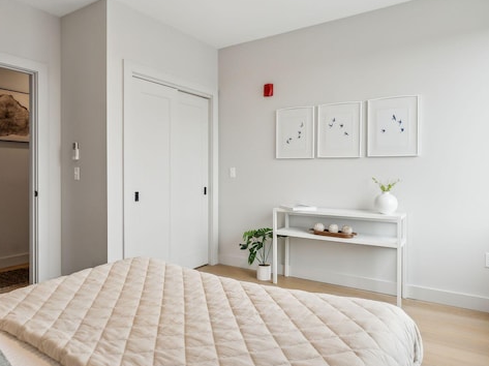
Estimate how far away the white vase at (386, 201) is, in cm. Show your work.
Endpoints: (374, 203), (398, 203)
Actual size ≈ 19.7 cm
Size in pixels = 398 − 374 = 24 px
Focal length ≈ 360 px
Depth = focal length × actual size / size in pixels = 360 × 19.7 / 24 = 295.5 cm
